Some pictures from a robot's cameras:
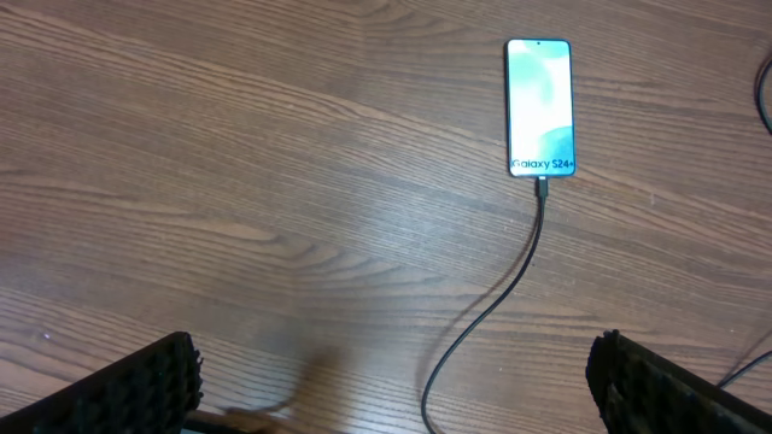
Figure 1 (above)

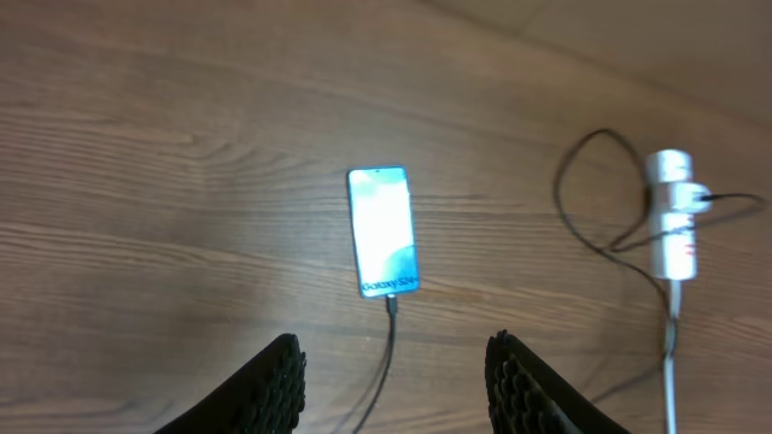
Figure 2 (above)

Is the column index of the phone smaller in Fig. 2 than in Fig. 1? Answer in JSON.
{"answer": "yes"}

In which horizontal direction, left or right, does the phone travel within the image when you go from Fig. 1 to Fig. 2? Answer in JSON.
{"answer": "left"}

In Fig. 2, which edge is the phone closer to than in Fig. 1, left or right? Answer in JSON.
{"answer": "left"}

